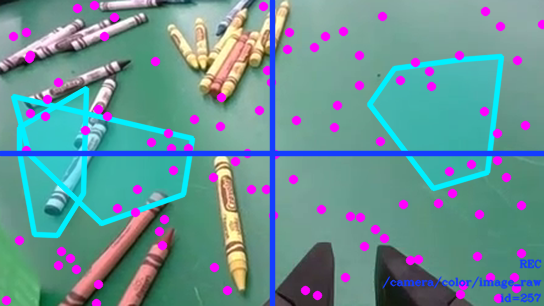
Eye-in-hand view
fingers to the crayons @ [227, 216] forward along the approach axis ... 104 millimetres.
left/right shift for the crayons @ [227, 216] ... Left by 60 millimetres.
